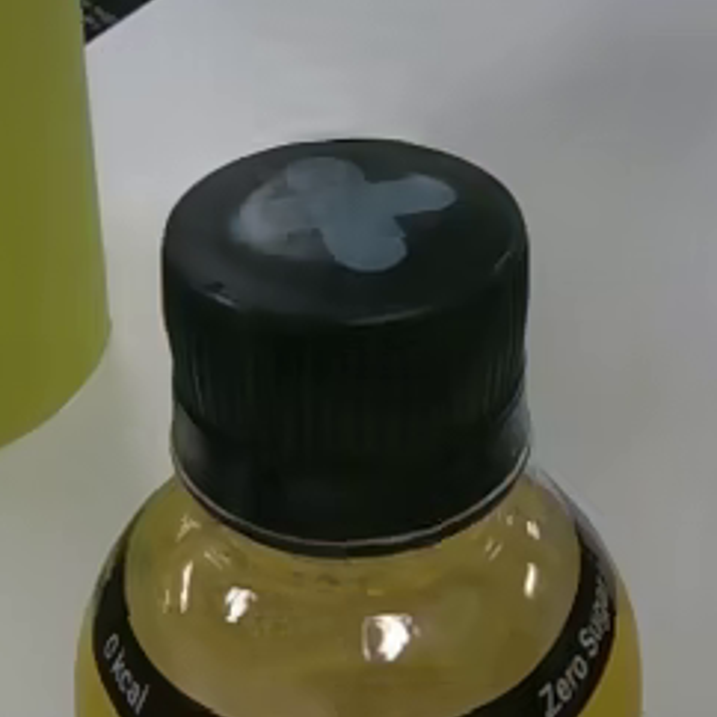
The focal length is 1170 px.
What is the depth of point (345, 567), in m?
0.101
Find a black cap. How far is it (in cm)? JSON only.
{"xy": [327, 339], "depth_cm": 8.5}
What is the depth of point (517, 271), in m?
0.091
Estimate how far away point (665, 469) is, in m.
0.380
